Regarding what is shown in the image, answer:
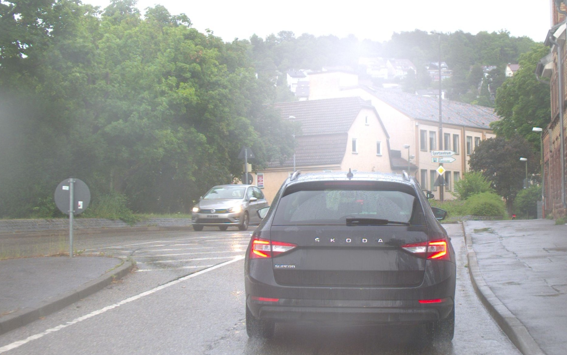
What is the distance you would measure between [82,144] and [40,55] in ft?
9.42

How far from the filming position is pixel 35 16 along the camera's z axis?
1163 inches

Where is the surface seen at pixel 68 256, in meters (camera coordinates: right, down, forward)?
(-3.42, 1.24, 16.56)

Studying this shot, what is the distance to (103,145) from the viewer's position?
103 feet

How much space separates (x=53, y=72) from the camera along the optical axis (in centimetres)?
2957

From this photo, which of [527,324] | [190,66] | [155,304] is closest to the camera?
[527,324]

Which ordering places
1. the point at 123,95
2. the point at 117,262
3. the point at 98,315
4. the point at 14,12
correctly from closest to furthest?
the point at 98,315
the point at 117,262
the point at 14,12
the point at 123,95

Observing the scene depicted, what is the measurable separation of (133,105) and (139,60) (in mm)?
8171

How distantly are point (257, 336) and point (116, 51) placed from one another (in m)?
28.6

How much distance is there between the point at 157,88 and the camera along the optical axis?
110ft

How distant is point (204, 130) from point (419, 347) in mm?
32954

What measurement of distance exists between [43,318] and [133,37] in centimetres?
3355

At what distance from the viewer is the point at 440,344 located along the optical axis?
7.67 metres

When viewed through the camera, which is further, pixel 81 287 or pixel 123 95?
pixel 123 95

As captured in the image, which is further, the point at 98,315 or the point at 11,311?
the point at 98,315

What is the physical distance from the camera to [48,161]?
29579mm

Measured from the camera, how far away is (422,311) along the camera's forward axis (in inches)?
300

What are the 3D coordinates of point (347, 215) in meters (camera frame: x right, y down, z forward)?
(0.48, 0.29, 7.80)

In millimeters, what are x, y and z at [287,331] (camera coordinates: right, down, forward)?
(33, 1160, 7926)

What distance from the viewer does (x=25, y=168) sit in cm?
2944

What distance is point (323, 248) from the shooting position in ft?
25.4

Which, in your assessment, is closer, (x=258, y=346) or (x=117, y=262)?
(x=258, y=346)

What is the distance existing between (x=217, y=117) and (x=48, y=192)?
1492 cm
